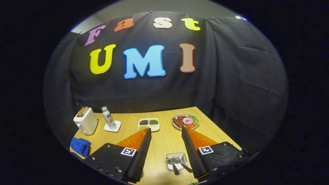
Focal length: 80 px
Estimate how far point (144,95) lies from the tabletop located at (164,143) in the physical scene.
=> 49.8 cm.
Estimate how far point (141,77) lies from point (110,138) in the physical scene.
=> 61.1 cm.
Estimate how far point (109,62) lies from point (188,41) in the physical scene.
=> 79.6 cm.
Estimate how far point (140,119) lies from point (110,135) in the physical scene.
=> 29.9 cm.
